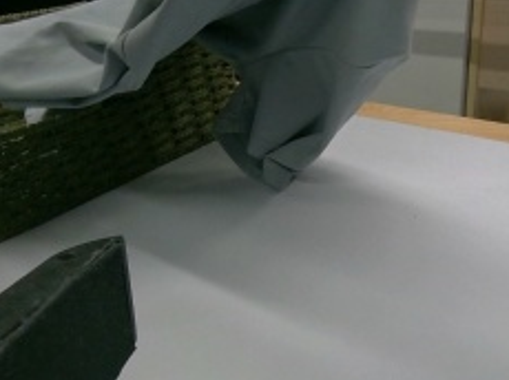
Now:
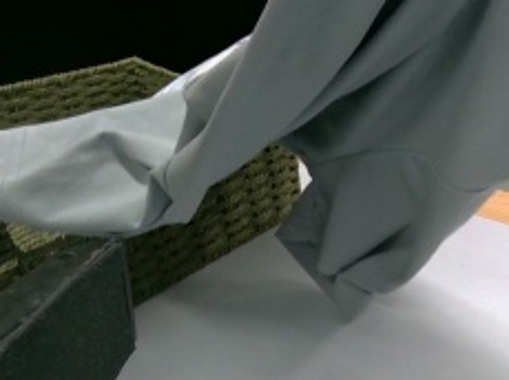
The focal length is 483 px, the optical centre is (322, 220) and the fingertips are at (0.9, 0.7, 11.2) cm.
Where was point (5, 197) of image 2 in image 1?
out of view
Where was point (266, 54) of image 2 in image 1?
out of view
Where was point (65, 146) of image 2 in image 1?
[26, 35]
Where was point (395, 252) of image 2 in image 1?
[312, 136]
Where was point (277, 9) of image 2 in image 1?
out of view
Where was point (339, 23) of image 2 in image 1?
out of view
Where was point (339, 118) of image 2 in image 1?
[265, 21]
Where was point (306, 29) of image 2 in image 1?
out of view
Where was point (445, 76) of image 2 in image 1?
out of view
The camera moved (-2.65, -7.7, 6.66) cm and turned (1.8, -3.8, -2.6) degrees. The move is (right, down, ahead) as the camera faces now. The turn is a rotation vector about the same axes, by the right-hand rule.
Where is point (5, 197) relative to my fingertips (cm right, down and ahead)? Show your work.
Same point in image 1: out of view, so can't triangulate
Estimated depth ~ 24.1 cm
Right of the camera ~ -16.0 cm
Down from the camera ~ -1.1 cm
From the fingertips = (right, down, depth) - fingertips = (-16.0, -1.1, 24.1) - (0.9, 0.7, 11.2) = (-16.9, -1.8, 12.9) cm
Between the fingers? no
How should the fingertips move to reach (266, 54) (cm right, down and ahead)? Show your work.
Same point in image 1: out of view, so can't triangulate
Estimated depth ~ 20.6 cm
Right of the camera = (x - centre x) * depth / focal length = (266 - 322) * 20.6 / 483 = -2.4 cm
Down from the camera = (y - centre y) * depth / focal length = (54 - 220) * 20.6 / 483 = -7.1 cm
From the fingertips = (right, down, depth) - fingertips = (-2.4, -7.1, 20.6) - (0.9, 0.7, 11.2) = (-3.3, -7.8, 9.4) cm
Between the fingers? no
